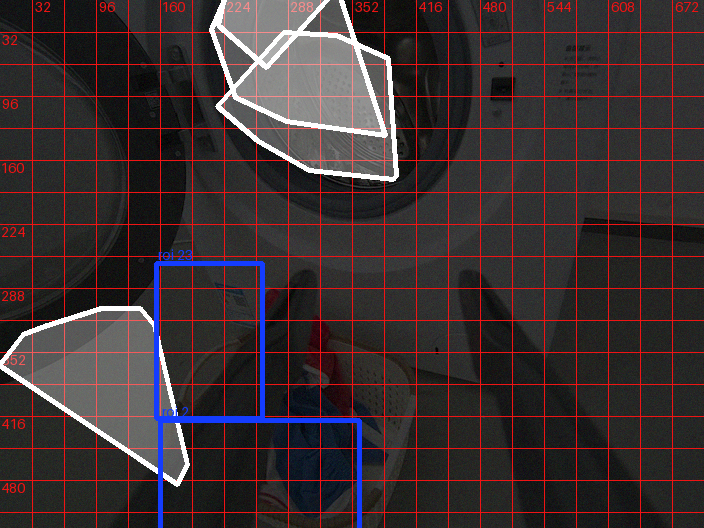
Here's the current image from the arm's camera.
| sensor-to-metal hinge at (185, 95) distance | 51 centimetres. |
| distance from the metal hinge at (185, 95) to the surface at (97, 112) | 11 centimetres. |
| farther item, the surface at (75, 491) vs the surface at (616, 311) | The surface at (616, 311). |
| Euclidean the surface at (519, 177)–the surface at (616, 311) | 54 centimetres. |
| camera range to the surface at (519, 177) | 37 centimetres. |
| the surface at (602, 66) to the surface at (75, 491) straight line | 89 centimetres. |
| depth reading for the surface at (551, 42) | 30 centimetres. |
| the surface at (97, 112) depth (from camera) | 44 centimetres. |
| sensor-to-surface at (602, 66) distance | 29 centimetres. |
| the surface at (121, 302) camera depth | 55 centimetres. |
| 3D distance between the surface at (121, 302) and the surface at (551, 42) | 62 centimetres. |
